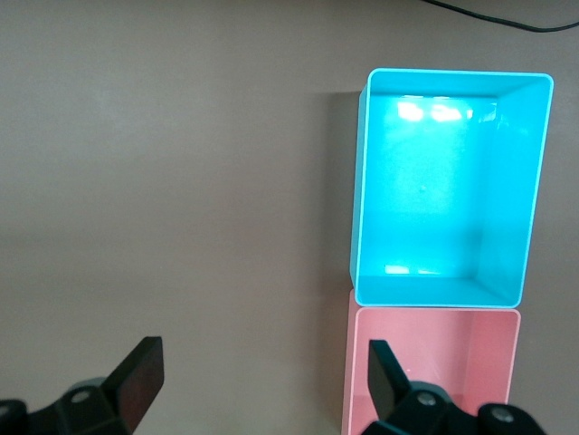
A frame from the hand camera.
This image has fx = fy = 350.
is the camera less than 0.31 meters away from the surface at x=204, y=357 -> no
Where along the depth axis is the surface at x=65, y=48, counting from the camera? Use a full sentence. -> Relative to the camera, the surface at x=65, y=48 sits at a depth of 0.526 meters.
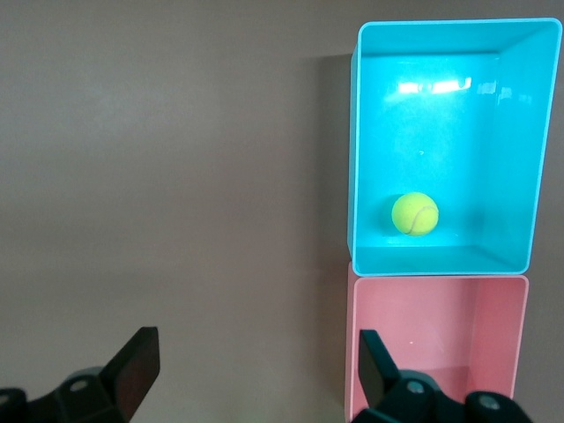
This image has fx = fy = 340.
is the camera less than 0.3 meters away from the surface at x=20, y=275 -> no
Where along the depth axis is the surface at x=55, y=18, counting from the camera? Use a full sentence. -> Relative to the camera, the surface at x=55, y=18 sits at a depth of 0.497 meters.
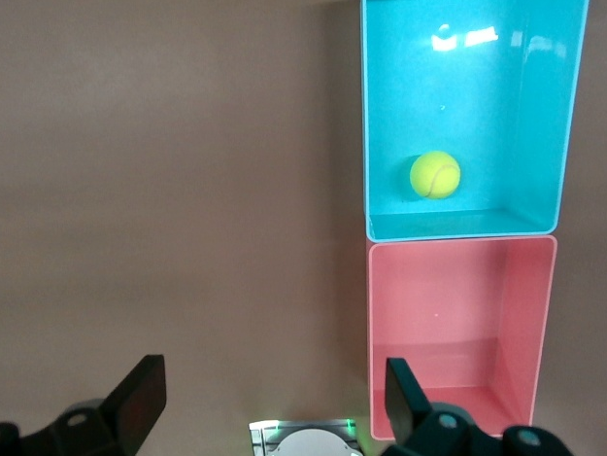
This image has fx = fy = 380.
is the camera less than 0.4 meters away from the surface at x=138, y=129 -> no
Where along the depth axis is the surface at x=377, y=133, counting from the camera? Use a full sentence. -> Relative to the camera, the surface at x=377, y=133 sits at a depth of 0.543 meters.
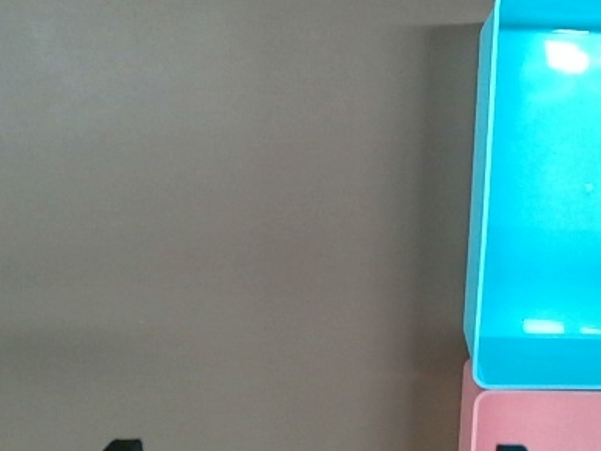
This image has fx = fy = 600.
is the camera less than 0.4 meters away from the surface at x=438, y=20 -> no
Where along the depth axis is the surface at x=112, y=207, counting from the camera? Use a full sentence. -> Relative to the camera, the surface at x=112, y=207 sits at a depth of 0.590 meters.
